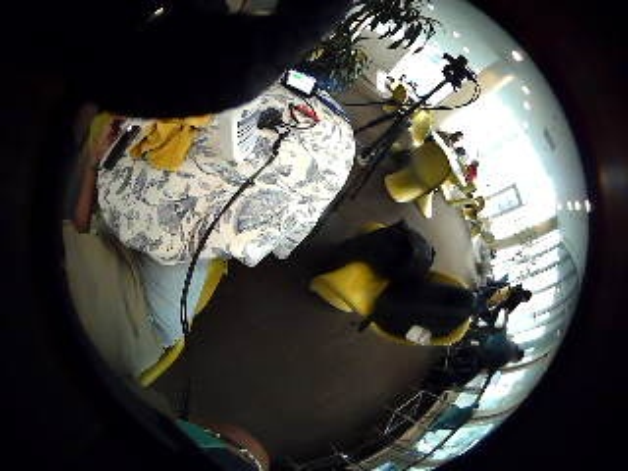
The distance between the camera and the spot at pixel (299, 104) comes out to 40.7 cm.
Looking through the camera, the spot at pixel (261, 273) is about 97.2 cm away.
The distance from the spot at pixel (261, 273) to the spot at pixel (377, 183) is 145.8 cm.
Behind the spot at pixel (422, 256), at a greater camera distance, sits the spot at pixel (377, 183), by 96.6 cm.
